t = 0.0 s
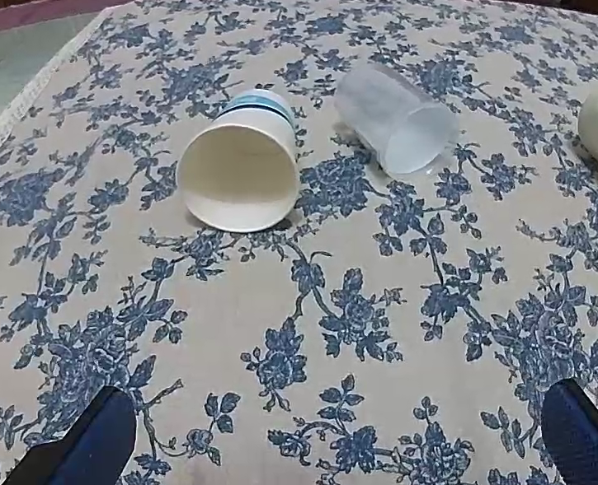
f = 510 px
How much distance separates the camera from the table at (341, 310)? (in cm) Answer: 25.7 centimeters
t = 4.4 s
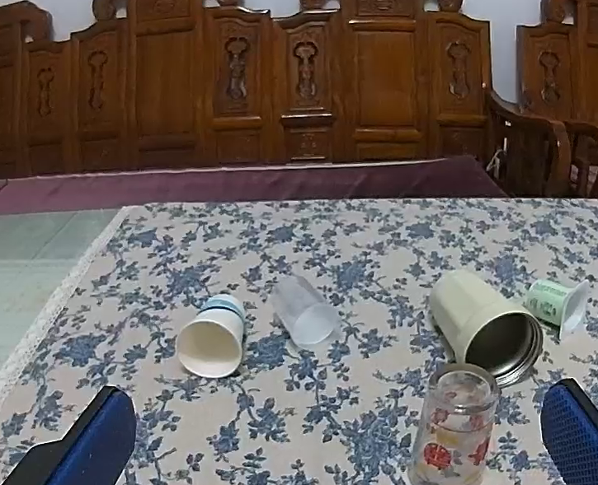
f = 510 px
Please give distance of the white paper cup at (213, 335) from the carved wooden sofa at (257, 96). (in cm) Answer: 118.6 centimeters
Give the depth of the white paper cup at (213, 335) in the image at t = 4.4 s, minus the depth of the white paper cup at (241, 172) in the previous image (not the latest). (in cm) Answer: 22.7 centimeters
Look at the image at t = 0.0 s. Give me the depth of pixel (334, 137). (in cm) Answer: 37.3 centimeters
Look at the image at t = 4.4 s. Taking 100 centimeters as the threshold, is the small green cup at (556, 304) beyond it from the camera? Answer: no
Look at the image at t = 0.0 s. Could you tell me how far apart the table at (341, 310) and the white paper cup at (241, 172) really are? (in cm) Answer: 9.6 centimeters
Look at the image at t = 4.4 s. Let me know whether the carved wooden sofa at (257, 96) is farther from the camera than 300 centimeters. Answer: no
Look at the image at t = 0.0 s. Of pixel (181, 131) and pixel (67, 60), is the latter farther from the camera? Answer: yes
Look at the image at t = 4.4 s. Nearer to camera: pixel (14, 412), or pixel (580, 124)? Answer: pixel (14, 412)
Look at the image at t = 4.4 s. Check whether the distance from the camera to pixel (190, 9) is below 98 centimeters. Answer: no
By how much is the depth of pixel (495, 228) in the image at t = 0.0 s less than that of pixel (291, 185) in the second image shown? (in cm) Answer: 108.1 centimeters
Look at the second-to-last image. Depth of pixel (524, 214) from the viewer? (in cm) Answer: 30.7 centimeters
